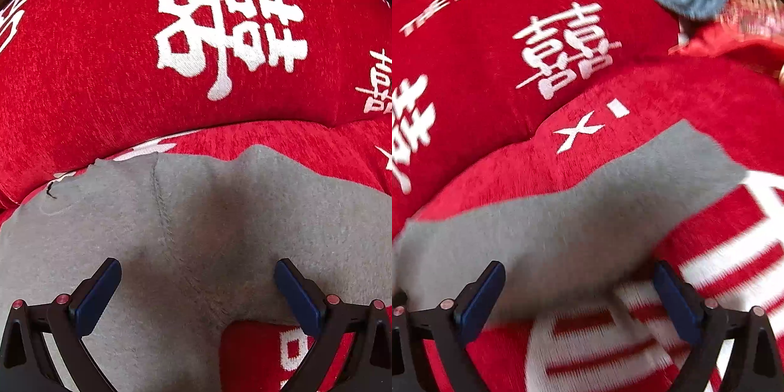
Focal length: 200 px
estimated depth of the sleeve at (662, 181) (centimeters): 13.0
3D dist the sleeve at (662, 181) to point (664, 174) (centimeters): 0.6
point (526, 268) distance to camera (centimeters): 12.8
point (734, 122) z distance from camera (centimeters): 12.9
nearer the camera, point (691, 84) or point (508, 144): point (691, 84)
point (566, 300)-point (504, 149) closer to camera: point (566, 300)
point (664, 174) observed depth (centimeters): 13.2
